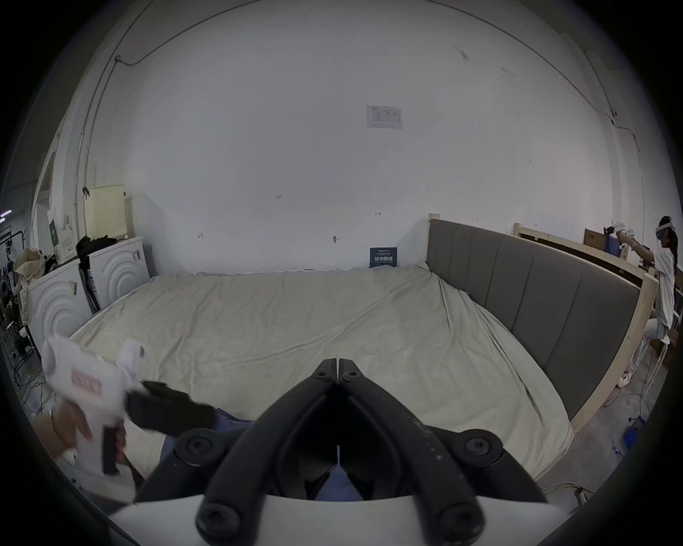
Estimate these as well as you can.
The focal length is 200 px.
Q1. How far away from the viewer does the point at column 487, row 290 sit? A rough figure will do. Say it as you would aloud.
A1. Fifty-eight centimetres.

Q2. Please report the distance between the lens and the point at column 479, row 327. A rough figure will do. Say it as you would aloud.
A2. Fifty-two centimetres.

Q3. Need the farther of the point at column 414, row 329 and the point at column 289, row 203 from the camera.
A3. The point at column 289, row 203.

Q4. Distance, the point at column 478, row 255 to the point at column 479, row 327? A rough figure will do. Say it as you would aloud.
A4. Twenty-seven centimetres.

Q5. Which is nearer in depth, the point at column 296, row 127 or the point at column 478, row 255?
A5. The point at column 478, row 255.

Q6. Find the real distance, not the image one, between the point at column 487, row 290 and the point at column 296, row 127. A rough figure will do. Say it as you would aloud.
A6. One hundred twenty-nine centimetres.

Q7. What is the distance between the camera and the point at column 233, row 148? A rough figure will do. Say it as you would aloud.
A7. One hundred two centimetres.

